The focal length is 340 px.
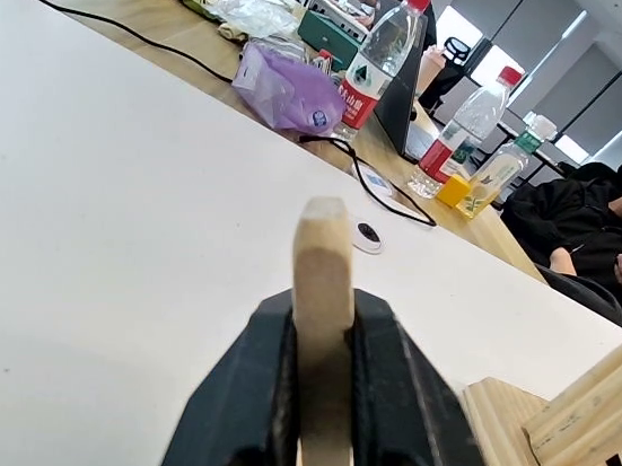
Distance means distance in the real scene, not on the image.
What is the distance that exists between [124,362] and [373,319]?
0.137 metres

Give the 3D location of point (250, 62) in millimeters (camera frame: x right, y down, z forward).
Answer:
(-79, -221, 475)

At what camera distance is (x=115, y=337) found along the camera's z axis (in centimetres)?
16.2

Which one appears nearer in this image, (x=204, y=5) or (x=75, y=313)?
(x=75, y=313)

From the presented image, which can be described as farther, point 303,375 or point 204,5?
point 204,5

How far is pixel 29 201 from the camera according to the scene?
0.195m

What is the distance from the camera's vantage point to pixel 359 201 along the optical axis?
0.422m

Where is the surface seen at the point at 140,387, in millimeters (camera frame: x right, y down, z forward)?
(-77, 70, 151)

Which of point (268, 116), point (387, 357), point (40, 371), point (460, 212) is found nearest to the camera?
point (387, 357)

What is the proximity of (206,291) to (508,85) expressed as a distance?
0.554 m

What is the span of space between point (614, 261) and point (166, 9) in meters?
1.308

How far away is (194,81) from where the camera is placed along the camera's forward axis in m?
0.465

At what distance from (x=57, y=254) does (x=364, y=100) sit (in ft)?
1.523

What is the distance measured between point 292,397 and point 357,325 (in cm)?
2.0

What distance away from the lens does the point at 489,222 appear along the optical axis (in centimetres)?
72.4

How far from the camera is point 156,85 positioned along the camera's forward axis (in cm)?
36.4

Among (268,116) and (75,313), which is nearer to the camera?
(75,313)

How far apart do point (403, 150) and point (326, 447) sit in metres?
0.709

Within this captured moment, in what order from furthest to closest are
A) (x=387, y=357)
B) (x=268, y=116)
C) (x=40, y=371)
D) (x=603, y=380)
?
(x=268, y=116) → (x=603, y=380) → (x=40, y=371) → (x=387, y=357)

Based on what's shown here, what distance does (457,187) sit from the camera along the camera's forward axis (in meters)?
0.640

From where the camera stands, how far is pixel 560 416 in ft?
0.628

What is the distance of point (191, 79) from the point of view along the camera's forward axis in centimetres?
46.7

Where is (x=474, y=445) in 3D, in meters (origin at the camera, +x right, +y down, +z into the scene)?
(0.025, 0.032, 0.049)
